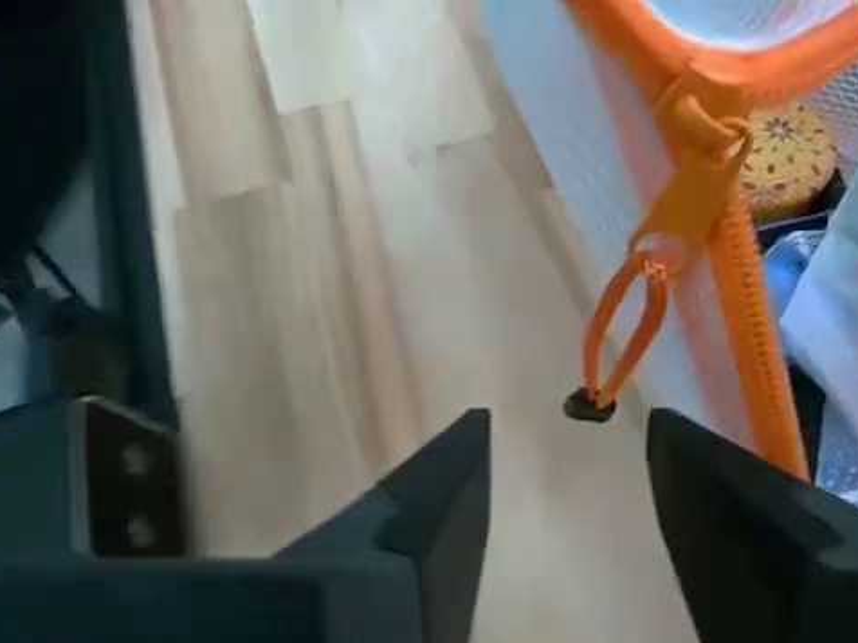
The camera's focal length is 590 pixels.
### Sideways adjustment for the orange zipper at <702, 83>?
right by 0.5 inches

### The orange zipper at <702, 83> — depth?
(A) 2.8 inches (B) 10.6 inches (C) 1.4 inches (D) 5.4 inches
A

